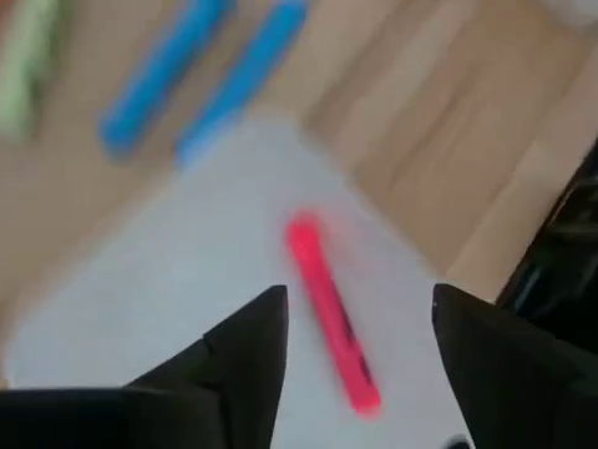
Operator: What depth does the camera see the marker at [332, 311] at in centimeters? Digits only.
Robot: 24.2
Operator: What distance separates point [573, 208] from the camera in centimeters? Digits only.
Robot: 27.3
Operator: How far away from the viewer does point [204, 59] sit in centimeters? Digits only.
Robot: 24.0
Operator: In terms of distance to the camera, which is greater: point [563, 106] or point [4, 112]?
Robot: point [563, 106]
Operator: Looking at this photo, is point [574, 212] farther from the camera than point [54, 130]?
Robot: Yes.
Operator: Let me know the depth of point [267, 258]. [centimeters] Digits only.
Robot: 24.4
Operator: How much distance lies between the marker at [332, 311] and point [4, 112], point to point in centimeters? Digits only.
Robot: 20.5
